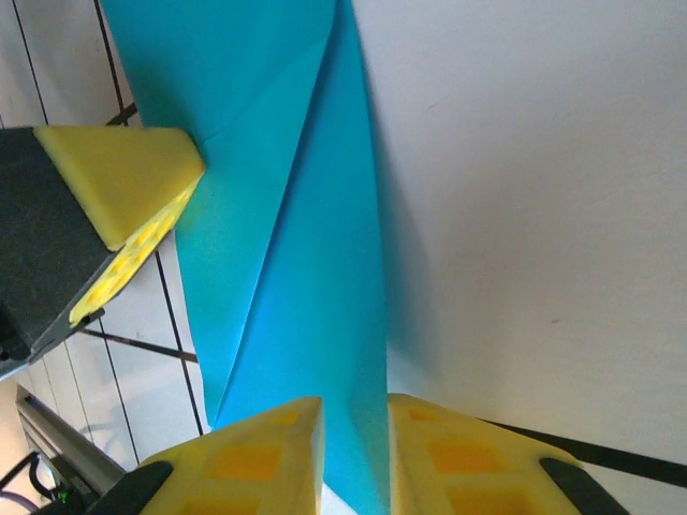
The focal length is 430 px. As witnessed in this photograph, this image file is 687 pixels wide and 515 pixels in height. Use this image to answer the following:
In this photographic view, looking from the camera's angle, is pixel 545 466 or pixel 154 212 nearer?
pixel 545 466

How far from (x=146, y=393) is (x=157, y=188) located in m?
0.146

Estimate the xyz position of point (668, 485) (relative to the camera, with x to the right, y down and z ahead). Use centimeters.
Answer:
(5.2, 3.6, 6.7)

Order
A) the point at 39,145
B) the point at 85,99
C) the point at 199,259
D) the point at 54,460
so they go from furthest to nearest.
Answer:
the point at 54,460 > the point at 85,99 > the point at 199,259 > the point at 39,145

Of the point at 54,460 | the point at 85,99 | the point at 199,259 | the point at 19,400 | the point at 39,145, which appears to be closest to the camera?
the point at 39,145

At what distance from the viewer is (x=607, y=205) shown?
0.064 meters

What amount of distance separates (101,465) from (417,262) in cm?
35.5

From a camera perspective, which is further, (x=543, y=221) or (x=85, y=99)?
(x=85, y=99)

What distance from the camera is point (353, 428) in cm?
11.1

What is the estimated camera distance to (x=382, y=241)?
95 mm

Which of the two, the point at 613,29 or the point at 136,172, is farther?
the point at 136,172

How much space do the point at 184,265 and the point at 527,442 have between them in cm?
12.6

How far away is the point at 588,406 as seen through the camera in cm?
7.3

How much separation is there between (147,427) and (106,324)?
6.3 cm

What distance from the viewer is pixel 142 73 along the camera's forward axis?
0.473 feet

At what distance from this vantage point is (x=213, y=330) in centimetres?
15.0

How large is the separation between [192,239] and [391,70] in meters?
0.092

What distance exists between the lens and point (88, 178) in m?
0.106

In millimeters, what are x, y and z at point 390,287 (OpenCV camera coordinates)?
(11, 6, 96)

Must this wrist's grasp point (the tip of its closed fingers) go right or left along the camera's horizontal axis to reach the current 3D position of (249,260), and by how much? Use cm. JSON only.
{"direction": "left", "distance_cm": 3.0}

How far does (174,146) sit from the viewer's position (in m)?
0.126

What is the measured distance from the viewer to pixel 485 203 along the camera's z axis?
0.077 meters

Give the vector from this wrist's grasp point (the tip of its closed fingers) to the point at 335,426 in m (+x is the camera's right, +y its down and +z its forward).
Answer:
(-0.004, 0.011, 0.023)

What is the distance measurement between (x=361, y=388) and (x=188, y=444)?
4.6 cm

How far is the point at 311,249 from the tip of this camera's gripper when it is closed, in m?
0.041

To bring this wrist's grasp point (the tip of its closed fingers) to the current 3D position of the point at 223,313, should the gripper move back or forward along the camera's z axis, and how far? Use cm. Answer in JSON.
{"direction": "forward", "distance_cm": 4.9}

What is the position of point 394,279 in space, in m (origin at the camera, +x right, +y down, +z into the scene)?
(0.011, 0.004, 0.095)
